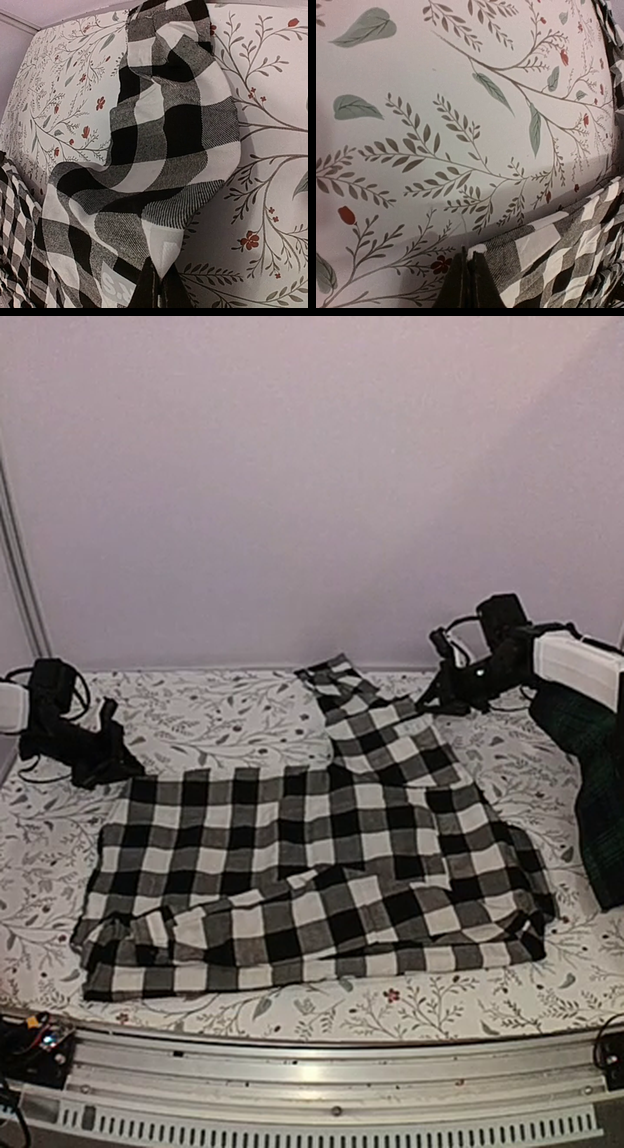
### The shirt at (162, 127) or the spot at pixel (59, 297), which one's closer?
the shirt at (162, 127)

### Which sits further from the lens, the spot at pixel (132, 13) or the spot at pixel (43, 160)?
the spot at pixel (43, 160)

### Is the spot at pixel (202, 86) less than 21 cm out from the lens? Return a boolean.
true

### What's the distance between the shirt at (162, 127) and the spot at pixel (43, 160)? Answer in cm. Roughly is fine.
24 cm

